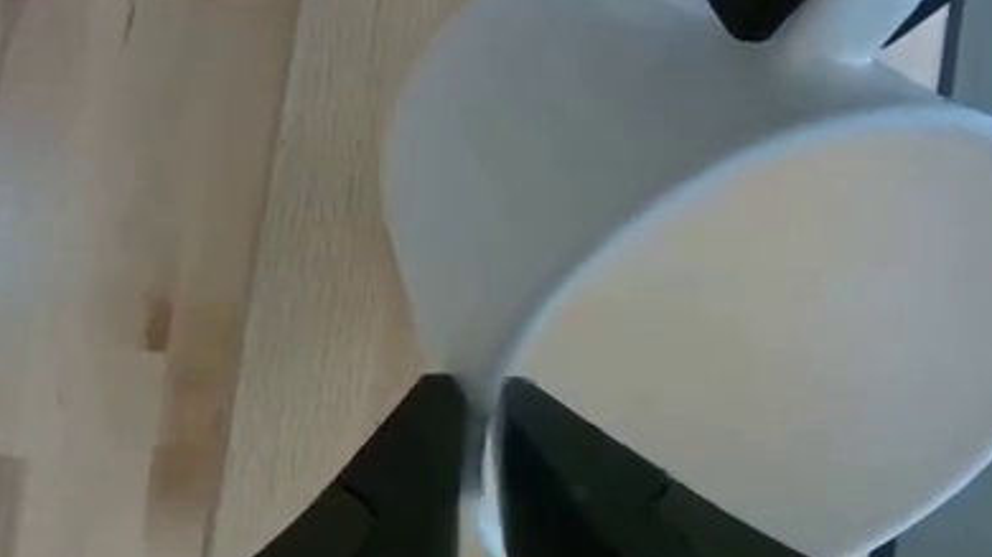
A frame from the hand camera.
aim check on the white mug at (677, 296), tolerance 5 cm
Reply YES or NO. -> YES
